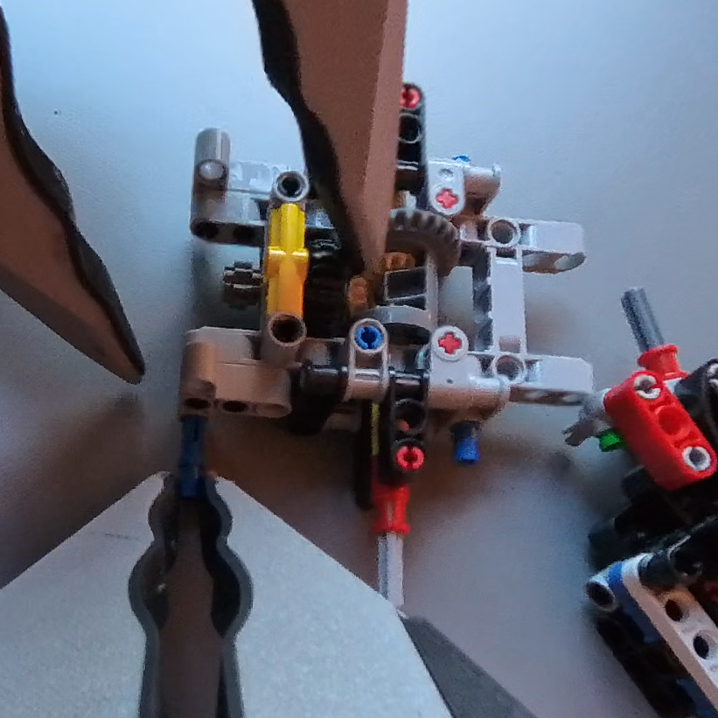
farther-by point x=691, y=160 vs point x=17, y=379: 7.4 centimetres
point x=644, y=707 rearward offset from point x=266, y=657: 6.9 centimetres
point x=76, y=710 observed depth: 6.8 centimetres
